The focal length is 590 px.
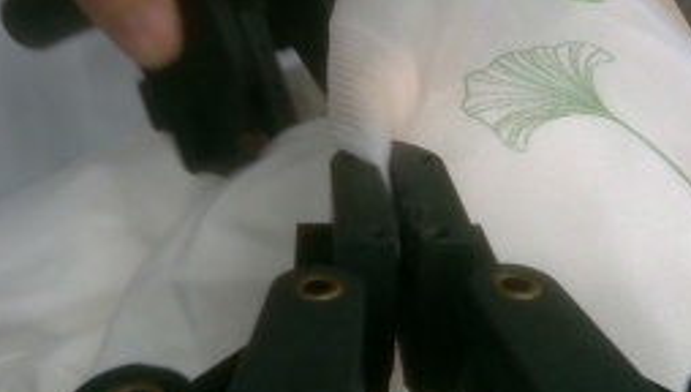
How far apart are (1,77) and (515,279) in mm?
239

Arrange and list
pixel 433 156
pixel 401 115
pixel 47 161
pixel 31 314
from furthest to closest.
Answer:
pixel 47 161 → pixel 31 314 → pixel 401 115 → pixel 433 156

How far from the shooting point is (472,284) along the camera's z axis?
7.2cm

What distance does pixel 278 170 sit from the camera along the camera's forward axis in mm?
163

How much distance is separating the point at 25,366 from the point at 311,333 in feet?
0.572

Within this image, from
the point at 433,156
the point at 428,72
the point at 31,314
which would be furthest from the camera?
the point at 31,314

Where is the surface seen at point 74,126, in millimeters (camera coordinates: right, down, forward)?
(-113, -29, 242)

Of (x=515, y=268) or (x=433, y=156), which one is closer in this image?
(x=515, y=268)

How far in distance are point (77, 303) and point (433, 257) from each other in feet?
0.548

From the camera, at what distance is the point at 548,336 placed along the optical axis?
0.063m

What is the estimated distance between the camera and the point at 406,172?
0.325ft

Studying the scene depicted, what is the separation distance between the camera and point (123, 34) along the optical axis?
0.125 metres

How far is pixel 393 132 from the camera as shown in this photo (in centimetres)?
13.1

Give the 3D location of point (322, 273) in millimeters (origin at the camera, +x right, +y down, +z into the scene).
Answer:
(-3, 10, 74)

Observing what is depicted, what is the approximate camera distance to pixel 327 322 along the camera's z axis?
66 millimetres

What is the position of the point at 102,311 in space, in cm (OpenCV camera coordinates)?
(-8.5, 4.0, 20.7)

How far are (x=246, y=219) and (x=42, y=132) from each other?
124 mm

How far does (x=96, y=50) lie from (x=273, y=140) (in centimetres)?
14.0

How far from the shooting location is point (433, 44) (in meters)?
0.162

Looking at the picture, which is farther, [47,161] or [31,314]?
[47,161]

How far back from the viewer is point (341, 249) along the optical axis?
80 mm

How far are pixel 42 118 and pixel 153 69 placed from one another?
0.122 metres

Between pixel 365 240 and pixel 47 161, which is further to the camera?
pixel 47 161
